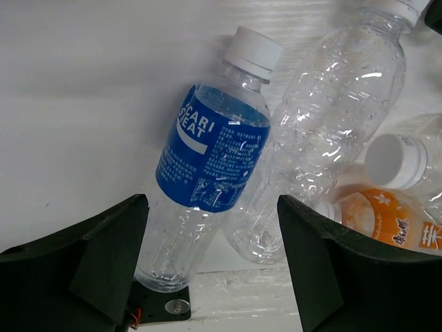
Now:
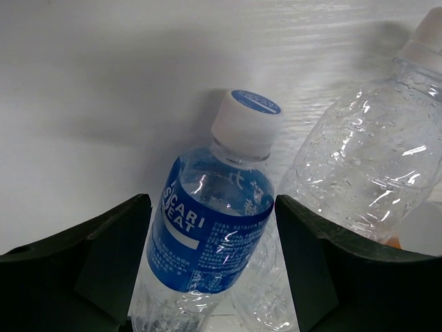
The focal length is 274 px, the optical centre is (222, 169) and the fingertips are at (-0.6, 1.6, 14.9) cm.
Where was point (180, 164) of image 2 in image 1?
[195, 87]
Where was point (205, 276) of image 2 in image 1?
[207, 187]
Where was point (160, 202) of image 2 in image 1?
[175, 122]
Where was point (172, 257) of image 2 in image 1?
[182, 164]
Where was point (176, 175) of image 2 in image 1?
[192, 95]
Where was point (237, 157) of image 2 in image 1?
[244, 79]
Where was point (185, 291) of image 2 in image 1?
[188, 205]
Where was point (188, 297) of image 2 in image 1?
[190, 213]
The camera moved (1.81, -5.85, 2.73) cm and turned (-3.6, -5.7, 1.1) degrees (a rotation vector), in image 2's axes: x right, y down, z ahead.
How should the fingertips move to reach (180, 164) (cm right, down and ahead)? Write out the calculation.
Same point in image 1: (195, 87)
Lens distortion: small
With the camera's turn undone = (195, 87) rotated by (3.6, 5.7, -1.1) degrees = (220, 69)
Shift in y = 69 - 164 = -95 px
Pixels from centre = 69 - 169 = -100 px
Depth = (focal length * move down - pixels from centre * move ahead) / shift = (274 * (-5.85) - (-100) * 2.73) / (-95) = (-1602.9 - (-273)) / (-95) = -1329.9 / (-95) = 14.0 cm
Right of the camera = (x - centre x) * depth / focal length = (180 - 222) * 14.0 / 274 = -2.1 cm
Down from the camera = (y - centre y) * depth / focal length = (164 - 169) * 14.0 / 274 = -0.3 cm
Offset = (right, down, depth) - fingertips = (-2.1, -0.3, 14.0) - (-0.6, 1.6, 14.9) = (-1.5, -1.9, -0.9) cm
Would the fingertips close on that exact spot? no
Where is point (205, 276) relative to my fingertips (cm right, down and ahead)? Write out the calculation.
Same point in image 1: (207, 187)
Lens distortion: small
With the camera's turn undone = (207, 187) rotated by (3.6, 5.7, -1.1) degrees = (234, 170)
Shift in y = 170 - 276 = -106 px
Pixels from centre = 170 - 169 = 1 px
Depth = (focal length * move down - pixels from centre * move ahead) / shift = (274 * (-5.85) - 1 * 2.73) / (-106) = (-1602.9 - 2.73) / (-106) = -1605.63 / (-106) = 15.1 cm
Right of the camera = (x - centre x) * depth / focal length = (205 - 222) * 15.1 / 274 = -0.9 cm
Down from the camera = (y - centre y) * depth / focal length = (276 - 169) * 15.1 / 274 = 5.9 cm
Offset = (right, down, depth) - fingertips = (-0.9, 5.9, 15.1) - (-0.6, 1.6, 14.9) = (-0.3, 4.3, 0.2) cm
Would the fingertips close on that exact spot? no
